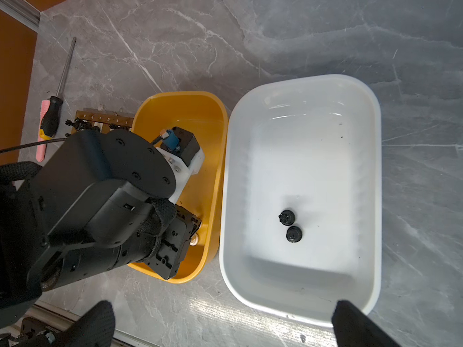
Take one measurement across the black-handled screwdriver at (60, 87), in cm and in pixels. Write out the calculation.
Physical span ≈ 25.0 cm
Edges: (45, 139), (75, 37)
Apparent span = √((75 − 45)² + (139 − 37)²) = 106 px
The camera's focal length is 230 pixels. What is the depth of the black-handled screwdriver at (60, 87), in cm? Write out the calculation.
Distance from the camera = focal length × physical span / apparent span = 230 × 25.0 / 106 = 54.2 cm
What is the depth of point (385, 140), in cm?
27.5
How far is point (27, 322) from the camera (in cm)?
49.6
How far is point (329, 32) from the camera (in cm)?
31.8
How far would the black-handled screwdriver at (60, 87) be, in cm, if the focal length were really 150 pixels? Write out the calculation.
Distance from the camera = focal length × physical span / apparent span = 150 × 25.0 / 106 = 35.4 cm
